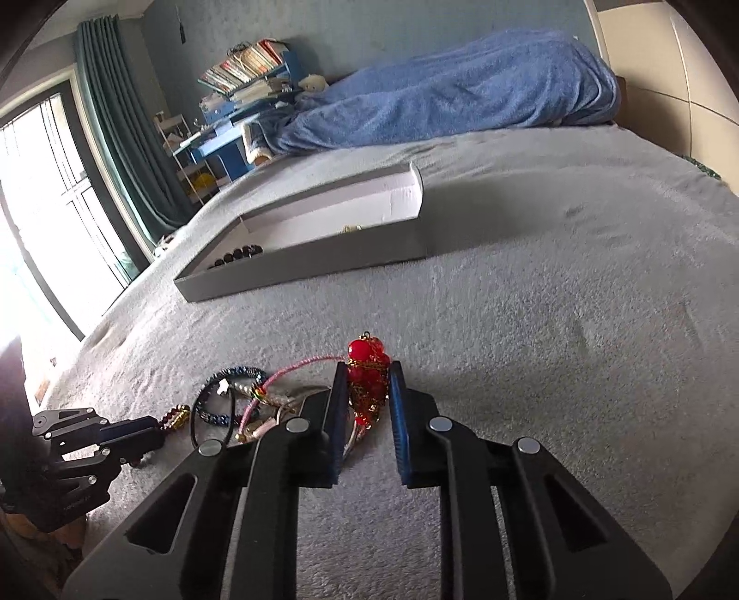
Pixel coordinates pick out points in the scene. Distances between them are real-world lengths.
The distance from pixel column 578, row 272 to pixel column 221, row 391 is 27.0 centimeters.
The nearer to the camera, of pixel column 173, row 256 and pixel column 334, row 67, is pixel column 173, row 256.
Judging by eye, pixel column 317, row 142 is 91.0 centimeters from the camera.
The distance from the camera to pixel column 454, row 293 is 18.9 centimeters.
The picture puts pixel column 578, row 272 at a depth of 16.3 centimeters.
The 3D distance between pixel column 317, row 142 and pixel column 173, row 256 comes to 67.8 centimeters.
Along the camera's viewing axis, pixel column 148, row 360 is 24.4 centimeters out.
